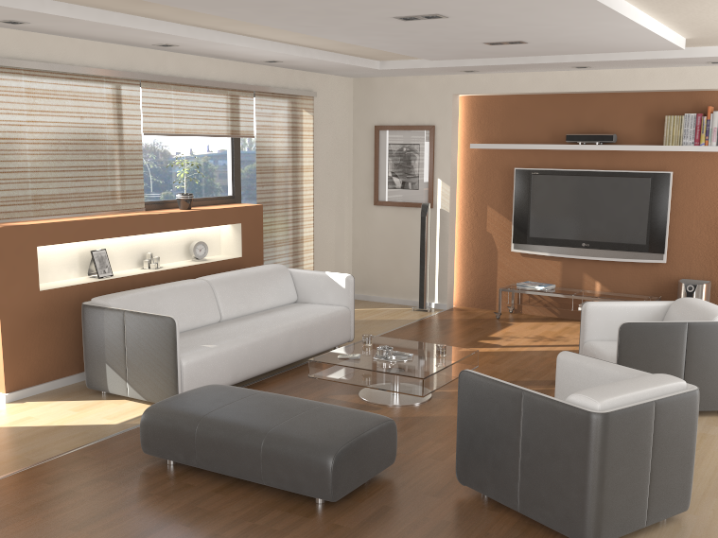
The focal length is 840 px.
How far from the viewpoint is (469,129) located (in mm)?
9095

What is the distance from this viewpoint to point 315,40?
679 cm

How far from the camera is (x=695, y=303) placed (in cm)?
585

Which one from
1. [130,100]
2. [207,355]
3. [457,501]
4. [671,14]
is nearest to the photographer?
[457,501]

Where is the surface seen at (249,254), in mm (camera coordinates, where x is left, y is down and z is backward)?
(1036, -132, -7971)

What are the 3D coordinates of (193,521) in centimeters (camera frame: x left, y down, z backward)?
(79, 120, -397)

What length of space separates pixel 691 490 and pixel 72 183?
467cm

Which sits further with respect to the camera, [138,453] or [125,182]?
[125,182]

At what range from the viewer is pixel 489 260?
9.15 meters

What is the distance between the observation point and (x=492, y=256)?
913 cm

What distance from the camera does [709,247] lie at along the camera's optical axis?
313 inches

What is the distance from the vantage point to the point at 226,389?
4.95 m

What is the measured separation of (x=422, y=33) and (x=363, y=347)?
2.25 m

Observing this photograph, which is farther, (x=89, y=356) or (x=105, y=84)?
(x=105, y=84)

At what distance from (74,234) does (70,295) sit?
1.46 feet

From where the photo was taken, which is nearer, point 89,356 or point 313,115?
point 89,356

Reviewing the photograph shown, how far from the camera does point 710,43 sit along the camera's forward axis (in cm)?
664

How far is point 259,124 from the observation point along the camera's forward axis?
26.5ft

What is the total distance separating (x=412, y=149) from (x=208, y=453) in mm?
5483

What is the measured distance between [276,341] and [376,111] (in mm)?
3837

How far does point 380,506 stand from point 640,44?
3.94 meters

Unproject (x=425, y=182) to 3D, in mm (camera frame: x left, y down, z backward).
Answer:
(-722, -935, -9158)

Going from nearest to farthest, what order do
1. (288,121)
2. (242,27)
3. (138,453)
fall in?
1. (138,453)
2. (242,27)
3. (288,121)
